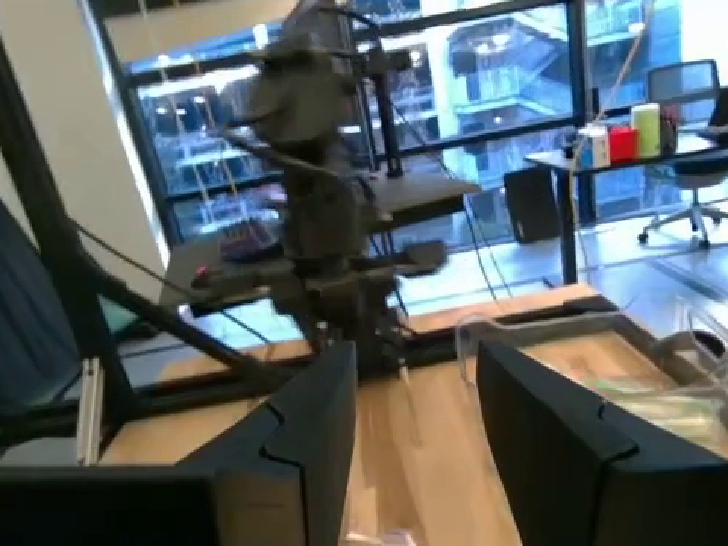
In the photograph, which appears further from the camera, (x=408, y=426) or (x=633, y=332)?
(x=633, y=332)

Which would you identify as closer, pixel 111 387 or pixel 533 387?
pixel 533 387

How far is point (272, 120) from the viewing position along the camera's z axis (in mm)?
331

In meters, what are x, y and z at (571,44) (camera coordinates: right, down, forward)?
(1.427, -1.574, 3.321)

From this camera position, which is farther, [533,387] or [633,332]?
[633,332]

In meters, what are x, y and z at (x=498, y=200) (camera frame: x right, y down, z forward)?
(1.013, -0.543, 3.672)

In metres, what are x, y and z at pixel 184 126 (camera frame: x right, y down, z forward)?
(-1.257, -1.027, 3.465)

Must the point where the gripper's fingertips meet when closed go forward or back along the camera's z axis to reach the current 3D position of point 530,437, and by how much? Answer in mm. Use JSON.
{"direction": "back", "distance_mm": 32}

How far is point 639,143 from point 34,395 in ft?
10.705

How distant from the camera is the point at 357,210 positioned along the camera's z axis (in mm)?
366

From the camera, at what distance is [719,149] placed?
2.118 meters

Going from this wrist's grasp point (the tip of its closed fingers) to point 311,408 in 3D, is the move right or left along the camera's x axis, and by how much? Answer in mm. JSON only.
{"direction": "left", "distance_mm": 21}

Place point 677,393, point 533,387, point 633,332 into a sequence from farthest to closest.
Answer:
1. point 633,332
2. point 677,393
3. point 533,387

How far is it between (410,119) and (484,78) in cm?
59.2

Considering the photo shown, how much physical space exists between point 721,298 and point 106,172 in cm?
373.1

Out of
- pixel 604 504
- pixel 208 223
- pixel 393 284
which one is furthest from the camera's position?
pixel 208 223

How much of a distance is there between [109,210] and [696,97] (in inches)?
156.88

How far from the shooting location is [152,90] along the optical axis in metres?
3.389

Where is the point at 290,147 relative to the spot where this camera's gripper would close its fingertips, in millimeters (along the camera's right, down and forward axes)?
(-64, -105, 231)

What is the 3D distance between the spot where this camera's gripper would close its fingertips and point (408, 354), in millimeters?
623

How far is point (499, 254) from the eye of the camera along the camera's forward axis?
11.816 ft

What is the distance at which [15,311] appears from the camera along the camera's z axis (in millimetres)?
2716

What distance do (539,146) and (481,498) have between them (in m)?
3.488

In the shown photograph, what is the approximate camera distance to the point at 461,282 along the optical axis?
325.7 centimetres

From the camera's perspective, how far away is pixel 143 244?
3503 millimetres

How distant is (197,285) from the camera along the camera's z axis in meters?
1.079

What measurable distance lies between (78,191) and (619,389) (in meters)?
3.625
